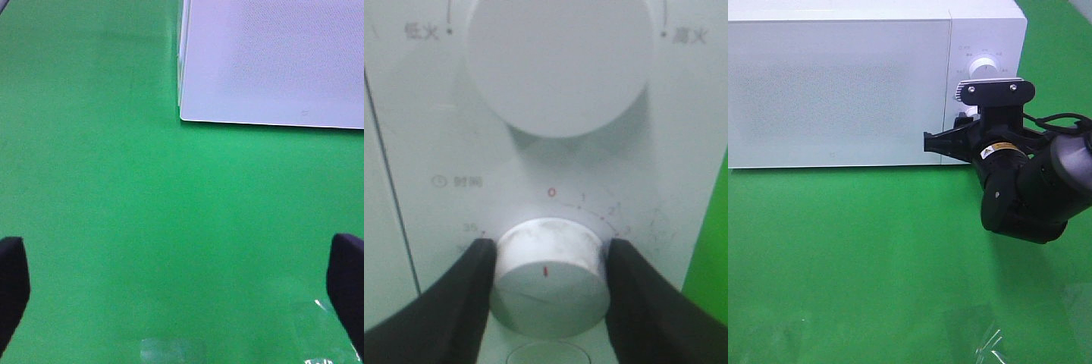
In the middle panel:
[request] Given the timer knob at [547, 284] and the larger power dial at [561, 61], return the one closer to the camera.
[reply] larger power dial
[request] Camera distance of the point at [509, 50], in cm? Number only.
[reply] 7.1
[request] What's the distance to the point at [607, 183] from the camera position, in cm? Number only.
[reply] 10.8
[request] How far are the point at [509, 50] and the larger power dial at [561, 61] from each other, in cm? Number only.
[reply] 1.0
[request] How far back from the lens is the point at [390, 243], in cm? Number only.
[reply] 12.2
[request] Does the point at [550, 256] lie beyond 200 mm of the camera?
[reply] No
